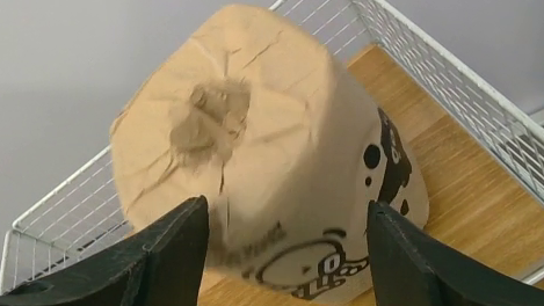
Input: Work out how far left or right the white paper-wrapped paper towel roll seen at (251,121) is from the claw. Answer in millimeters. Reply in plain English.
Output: My estimate is 10 millimetres left.
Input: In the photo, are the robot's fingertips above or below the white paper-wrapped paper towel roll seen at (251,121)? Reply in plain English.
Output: In the photo, the robot's fingertips are below the white paper-wrapped paper towel roll seen at (251,121).
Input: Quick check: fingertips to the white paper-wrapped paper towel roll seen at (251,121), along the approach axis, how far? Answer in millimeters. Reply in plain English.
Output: 16 millimetres or so.
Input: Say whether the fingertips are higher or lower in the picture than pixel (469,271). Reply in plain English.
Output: In the picture, the fingertips appear higher than pixel (469,271).
